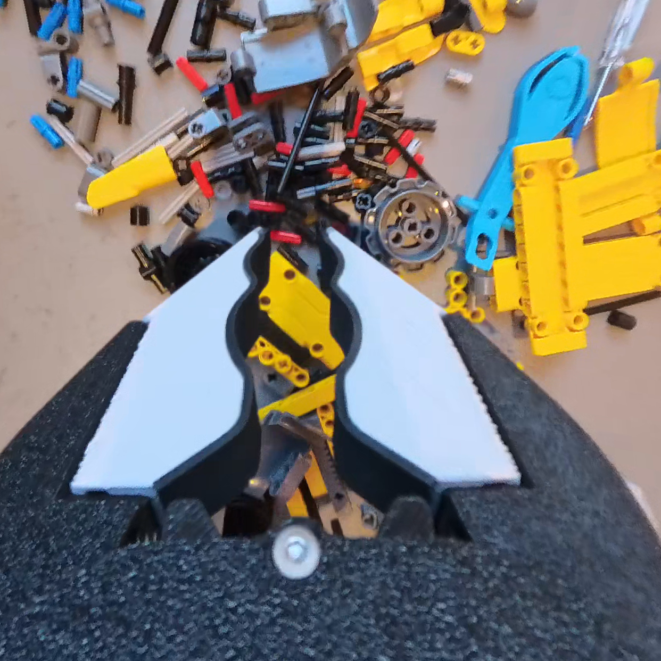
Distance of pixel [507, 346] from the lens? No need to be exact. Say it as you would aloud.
Twenty centimetres.
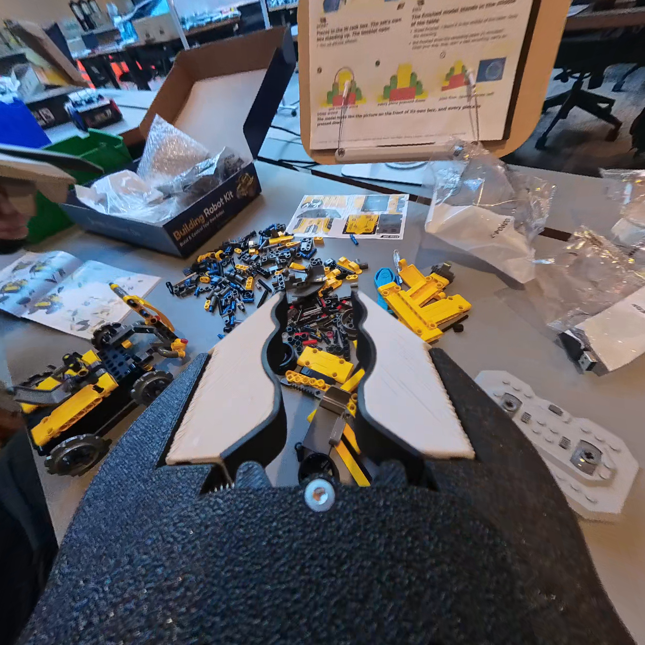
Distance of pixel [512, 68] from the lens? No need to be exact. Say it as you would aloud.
Thirty-five centimetres.
